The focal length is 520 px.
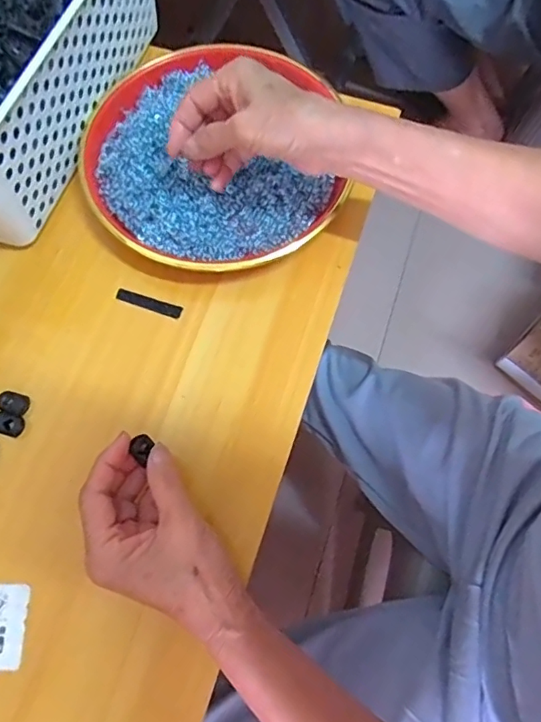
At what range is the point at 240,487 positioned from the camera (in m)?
0.35

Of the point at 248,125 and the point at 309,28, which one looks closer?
the point at 248,125

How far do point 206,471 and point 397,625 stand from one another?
0.864 ft

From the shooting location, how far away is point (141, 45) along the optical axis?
473 millimetres

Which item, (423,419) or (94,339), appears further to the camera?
(423,419)

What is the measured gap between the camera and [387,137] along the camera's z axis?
1.072ft

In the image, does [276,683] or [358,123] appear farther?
[358,123]

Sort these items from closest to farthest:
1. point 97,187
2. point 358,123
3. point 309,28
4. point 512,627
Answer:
point 358,123, point 512,627, point 97,187, point 309,28

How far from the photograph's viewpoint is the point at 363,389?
23.10 inches

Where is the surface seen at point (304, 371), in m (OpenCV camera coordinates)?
(0.026, 0.008, 0.387)

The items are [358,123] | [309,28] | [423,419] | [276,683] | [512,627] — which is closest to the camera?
[276,683]

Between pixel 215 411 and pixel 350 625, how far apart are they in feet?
0.89

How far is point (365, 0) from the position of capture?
72.4 cm

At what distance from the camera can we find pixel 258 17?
865mm

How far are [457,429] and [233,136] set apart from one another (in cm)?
35.4

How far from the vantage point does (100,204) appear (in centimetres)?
40.8

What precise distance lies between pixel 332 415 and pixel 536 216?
334mm

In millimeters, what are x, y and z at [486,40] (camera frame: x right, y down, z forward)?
(293, -435, 704)

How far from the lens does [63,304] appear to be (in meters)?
0.41

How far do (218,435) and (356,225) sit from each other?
0.684 ft

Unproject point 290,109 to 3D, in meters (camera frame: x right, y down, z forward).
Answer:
(0.013, -0.158, 0.324)

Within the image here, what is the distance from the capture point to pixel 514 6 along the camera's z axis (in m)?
0.65

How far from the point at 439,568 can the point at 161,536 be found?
34.5cm
